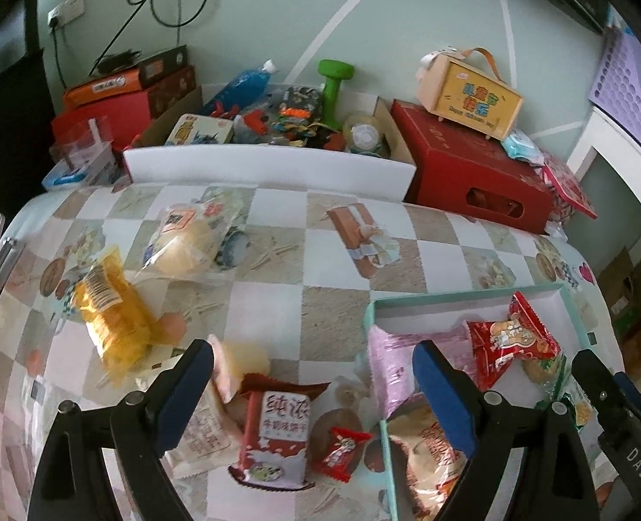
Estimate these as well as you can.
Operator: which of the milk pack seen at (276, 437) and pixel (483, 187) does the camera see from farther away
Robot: pixel (483, 187)
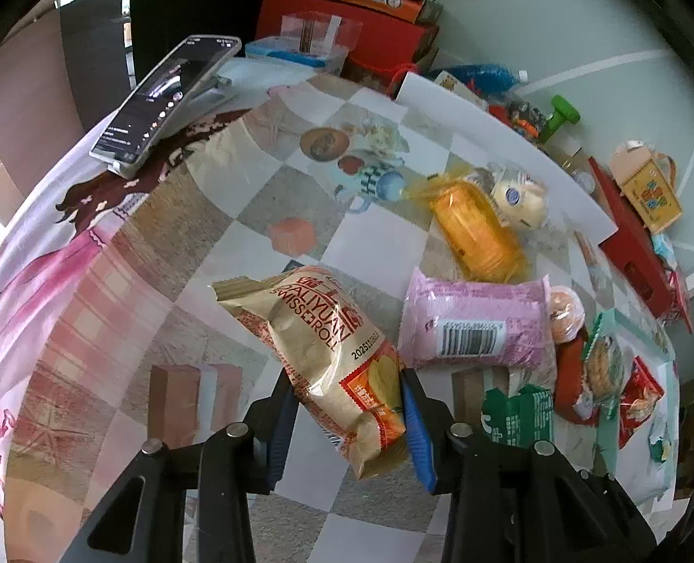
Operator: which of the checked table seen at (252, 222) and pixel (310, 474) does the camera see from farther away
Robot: checked table seen at (252, 222)
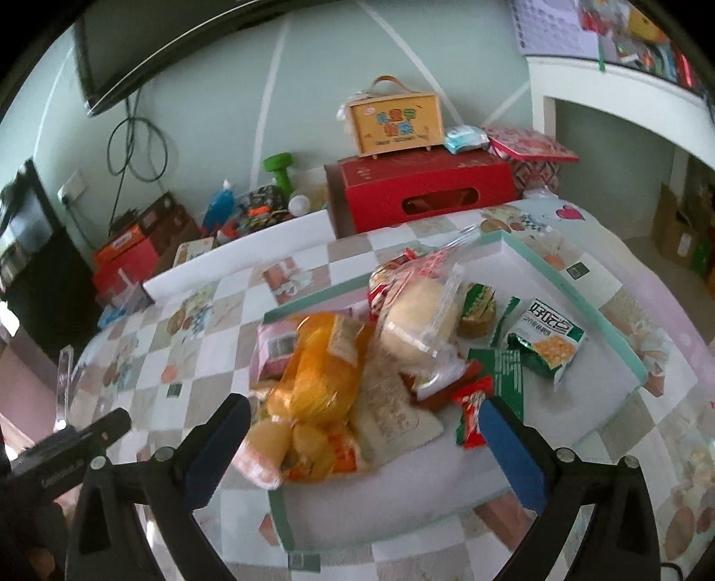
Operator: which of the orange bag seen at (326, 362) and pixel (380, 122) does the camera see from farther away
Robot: pixel (380, 122)
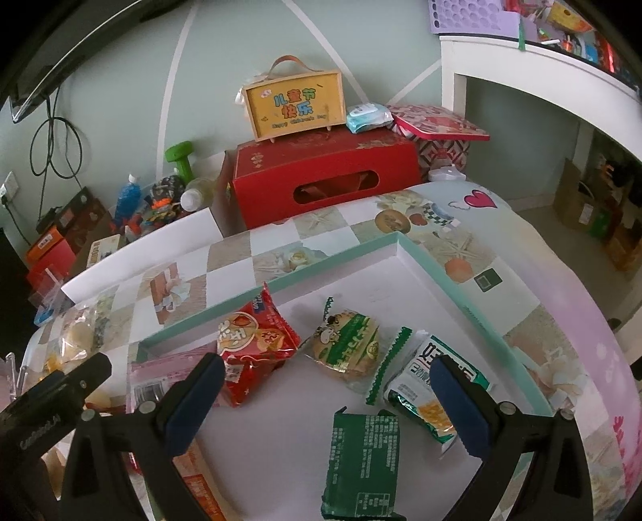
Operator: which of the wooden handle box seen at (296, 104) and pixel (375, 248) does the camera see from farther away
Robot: wooden handle box seen at (296, 104)
